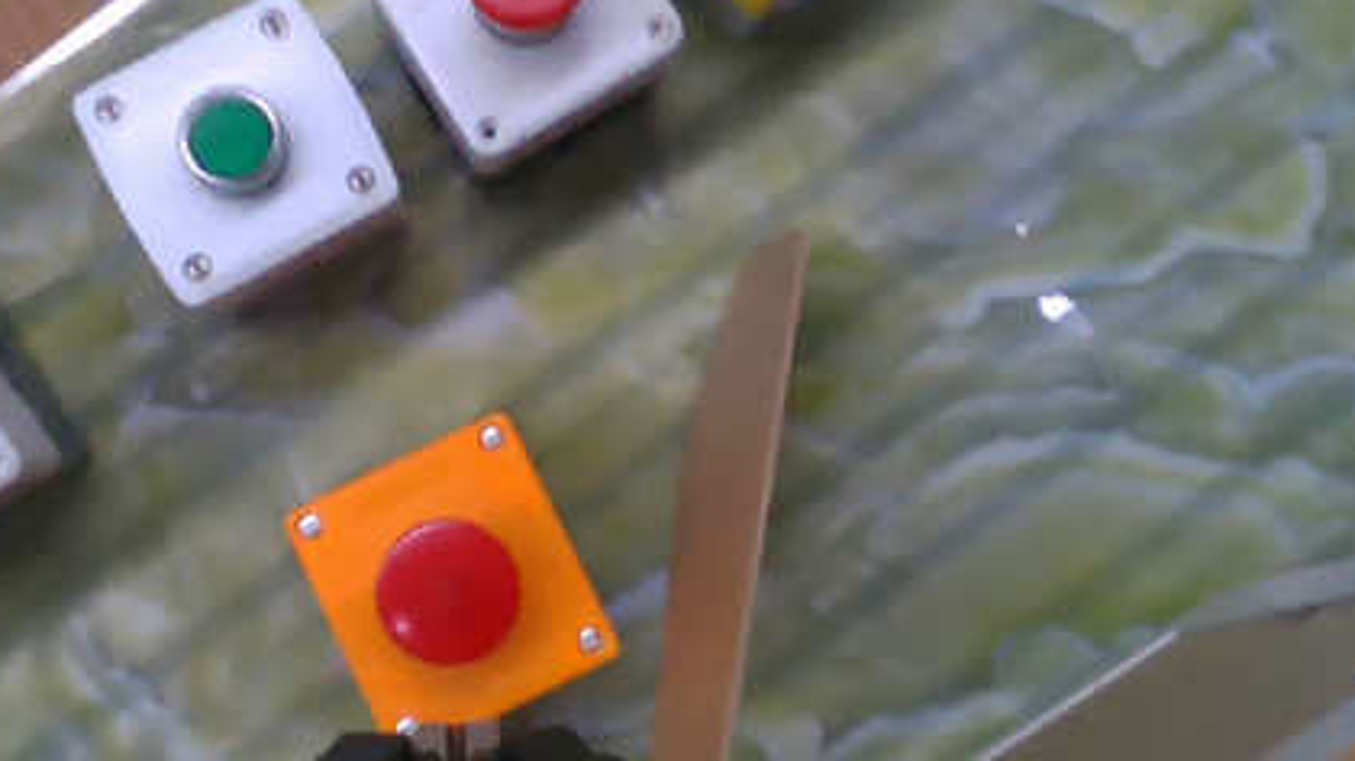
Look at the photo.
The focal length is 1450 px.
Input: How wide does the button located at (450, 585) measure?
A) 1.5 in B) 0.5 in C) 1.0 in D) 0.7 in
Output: A
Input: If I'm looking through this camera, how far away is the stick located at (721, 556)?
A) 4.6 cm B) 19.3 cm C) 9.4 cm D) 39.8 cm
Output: D
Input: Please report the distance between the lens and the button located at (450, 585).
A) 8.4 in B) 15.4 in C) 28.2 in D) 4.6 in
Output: B
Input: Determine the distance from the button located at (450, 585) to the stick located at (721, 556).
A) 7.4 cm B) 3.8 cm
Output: A
